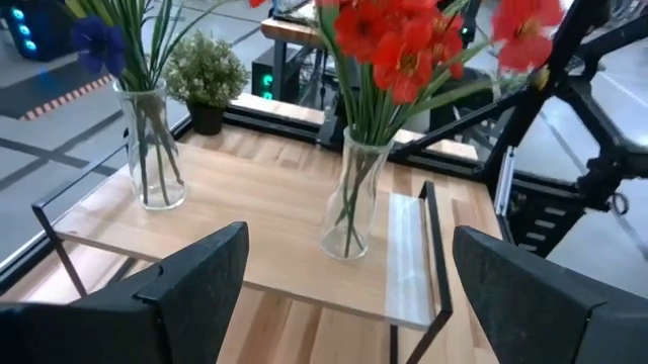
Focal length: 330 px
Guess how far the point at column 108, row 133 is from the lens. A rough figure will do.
214 cm
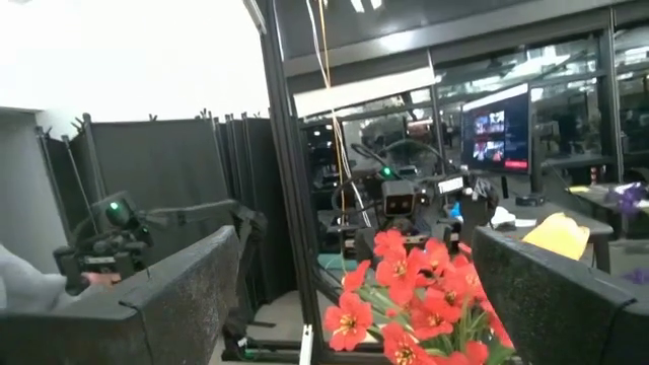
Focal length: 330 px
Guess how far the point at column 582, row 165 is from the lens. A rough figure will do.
320 cm
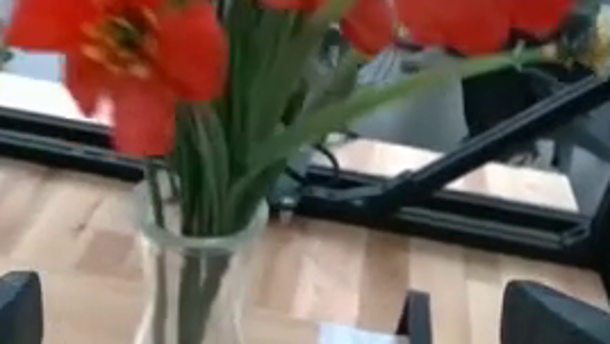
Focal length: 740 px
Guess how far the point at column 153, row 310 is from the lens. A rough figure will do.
26 cm
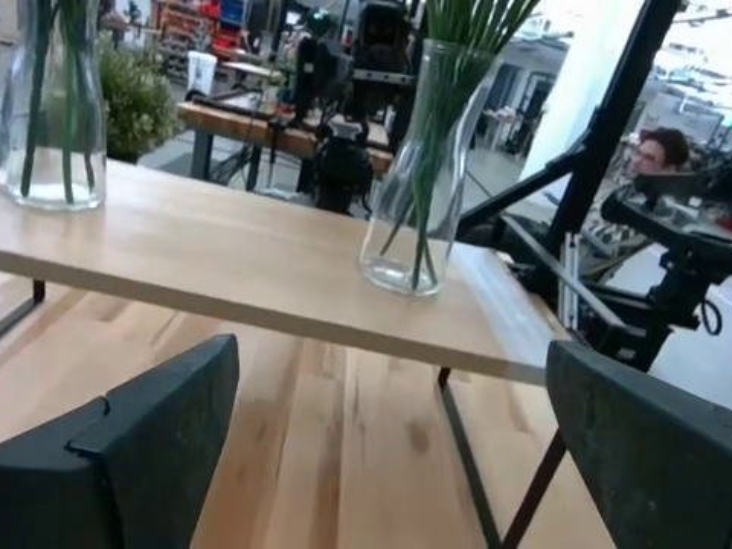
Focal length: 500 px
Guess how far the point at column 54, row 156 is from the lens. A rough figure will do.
29 cm
